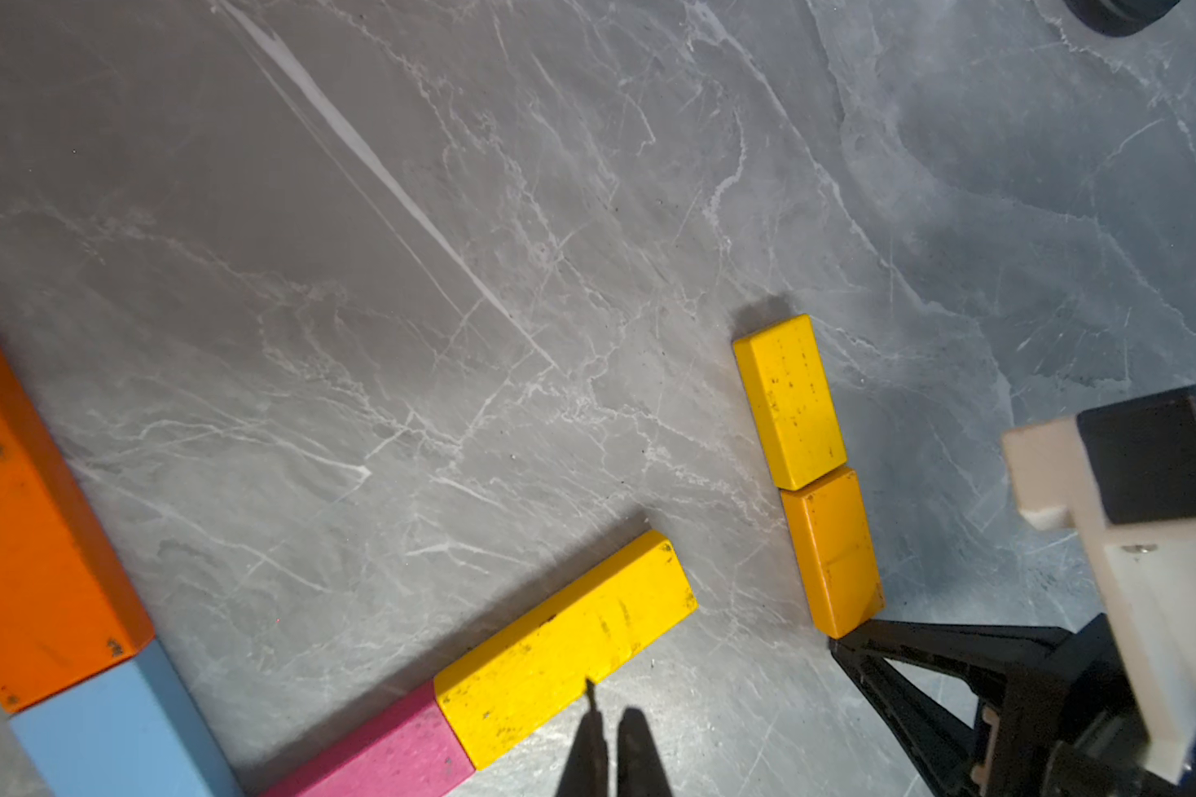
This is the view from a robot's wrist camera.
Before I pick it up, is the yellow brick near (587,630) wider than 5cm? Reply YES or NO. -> NO.
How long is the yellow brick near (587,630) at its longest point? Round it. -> Around 9cm.
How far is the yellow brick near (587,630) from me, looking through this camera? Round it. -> Around 19cm.
